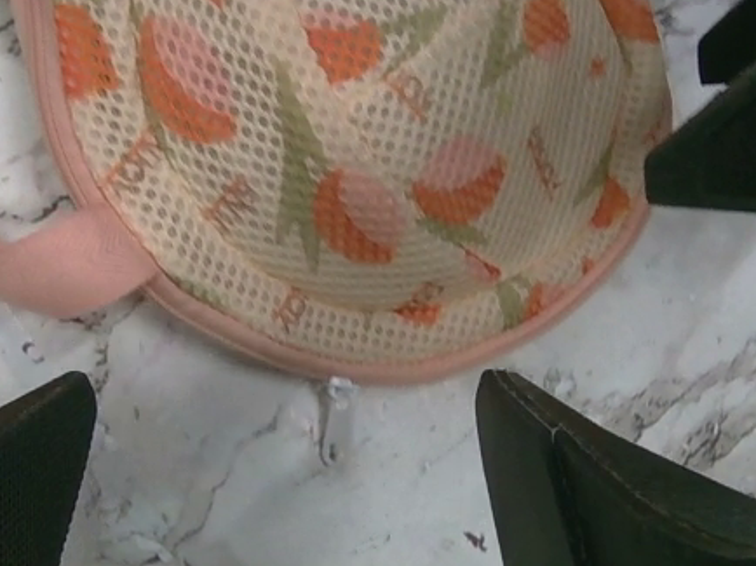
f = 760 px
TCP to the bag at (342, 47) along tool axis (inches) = 2.7
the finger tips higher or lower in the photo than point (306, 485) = higher
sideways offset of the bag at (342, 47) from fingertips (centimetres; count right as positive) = 1.3
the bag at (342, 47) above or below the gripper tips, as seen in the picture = above
